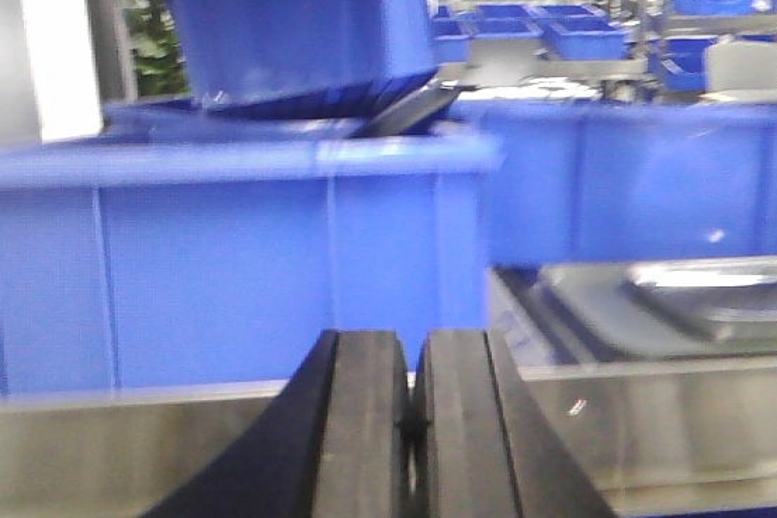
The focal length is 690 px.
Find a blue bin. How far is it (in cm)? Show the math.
Position in the image: (314, 35)
Endpoints: (185, 53), (428, 24)
Span in pixels = √((428 − 185)² + (53 − 24)²) = 245 px
True span ≈ 32.6 cm
Distance = focal length × true span ÷ span in pixels = 690 × 32.6 ÷ 245 = 91.8 cm
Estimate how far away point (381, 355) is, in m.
0.106
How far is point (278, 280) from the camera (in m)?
0.440
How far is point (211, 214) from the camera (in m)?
0.425
